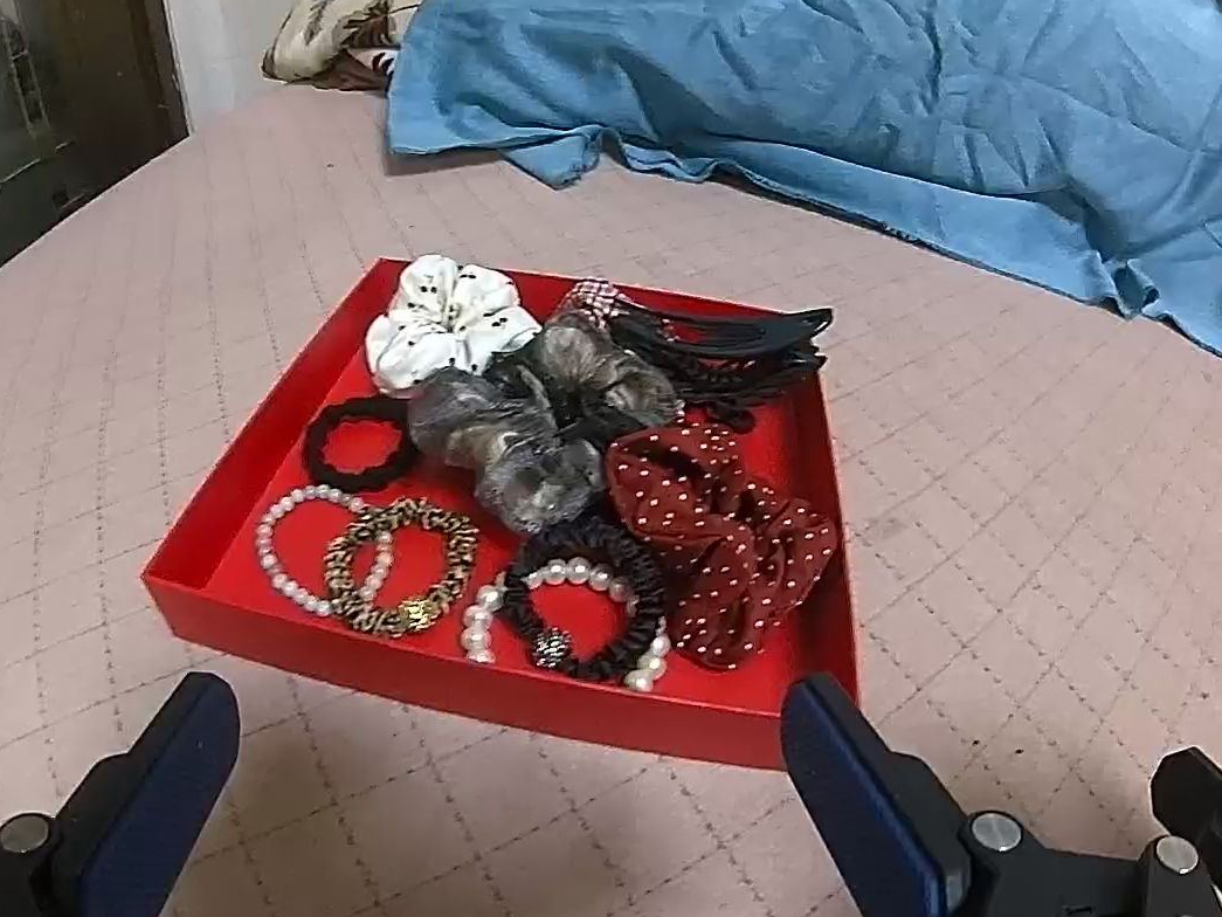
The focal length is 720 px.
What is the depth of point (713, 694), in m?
0.228
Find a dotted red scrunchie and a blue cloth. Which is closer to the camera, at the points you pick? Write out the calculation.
Dotted red scrunchie: pixel (743, 549), depth ≈ 23.4 cm
Blue cloth: pixel (989, 69), depth ≈ 42.4 cm
Compare the depths: 23.4 < 42.4
Answer: dotted red scrunchie
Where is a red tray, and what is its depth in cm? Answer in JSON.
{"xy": [269, 634], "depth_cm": 22.0}
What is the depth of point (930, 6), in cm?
42.7
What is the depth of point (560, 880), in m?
0.186
